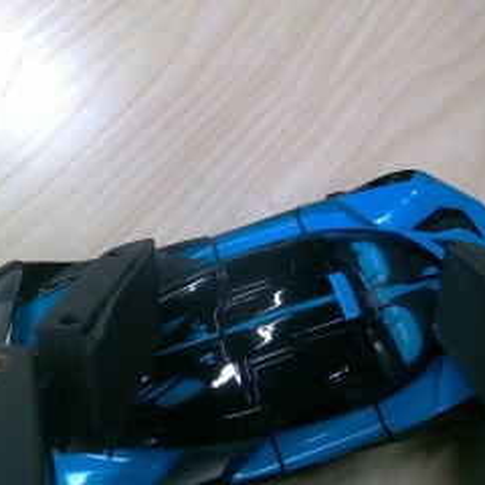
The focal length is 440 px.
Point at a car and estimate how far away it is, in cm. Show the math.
Position in the image: (302, 372)
Edge pixels: (251, 225), (326, 460)
Span in pixels = sqrt((326 - 251)^2 + (460 - 225)^2) = 247 px
Physical span ≈ 5.2 cm
Distance = focal length * physical span / span in pixels = 440 * 5.2 / 247 = 9.3 cm
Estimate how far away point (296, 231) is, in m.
0.104
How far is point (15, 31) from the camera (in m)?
0.200
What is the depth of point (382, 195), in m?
0.124
